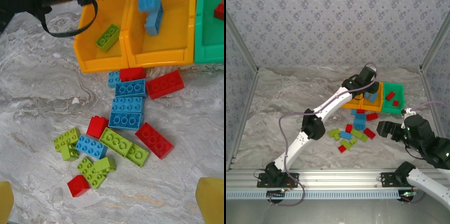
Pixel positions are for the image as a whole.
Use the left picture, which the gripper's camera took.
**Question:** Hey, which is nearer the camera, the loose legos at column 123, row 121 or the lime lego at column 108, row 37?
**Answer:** The loose legos.

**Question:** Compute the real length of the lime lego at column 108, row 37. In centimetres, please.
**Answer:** 6.5 centimeters.

